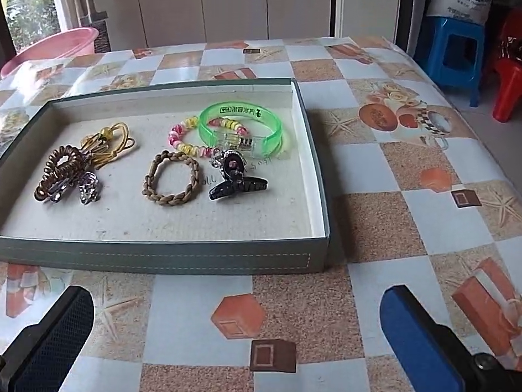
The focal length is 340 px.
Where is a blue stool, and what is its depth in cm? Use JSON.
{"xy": [448, 65], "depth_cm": 135.8}
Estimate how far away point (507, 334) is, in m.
0.155
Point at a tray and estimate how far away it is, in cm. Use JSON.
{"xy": [95, 230], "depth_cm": 24.7}
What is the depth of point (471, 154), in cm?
27.9
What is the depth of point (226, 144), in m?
0.284
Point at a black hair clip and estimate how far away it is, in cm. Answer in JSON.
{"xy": [233, 182], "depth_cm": 25.3}
